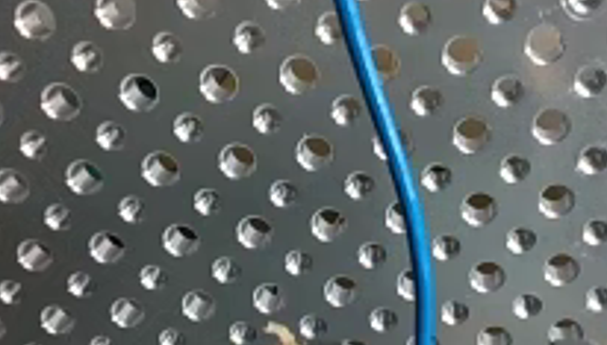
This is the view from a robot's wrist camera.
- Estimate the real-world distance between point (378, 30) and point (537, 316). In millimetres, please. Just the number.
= 89
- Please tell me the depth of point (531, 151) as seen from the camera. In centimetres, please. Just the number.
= 22.0
